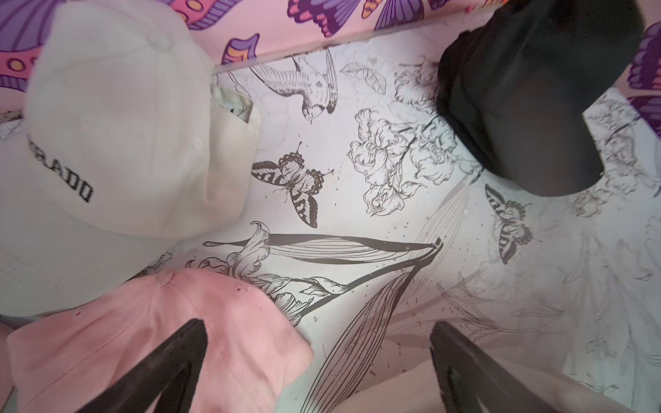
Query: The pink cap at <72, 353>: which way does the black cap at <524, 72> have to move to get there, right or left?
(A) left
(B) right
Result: (A)
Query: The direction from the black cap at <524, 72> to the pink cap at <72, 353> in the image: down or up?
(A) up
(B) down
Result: (B)
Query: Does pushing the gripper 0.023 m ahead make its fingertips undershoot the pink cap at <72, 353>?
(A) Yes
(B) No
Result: (A)
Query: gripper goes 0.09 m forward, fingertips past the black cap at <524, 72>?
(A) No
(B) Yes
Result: (A)
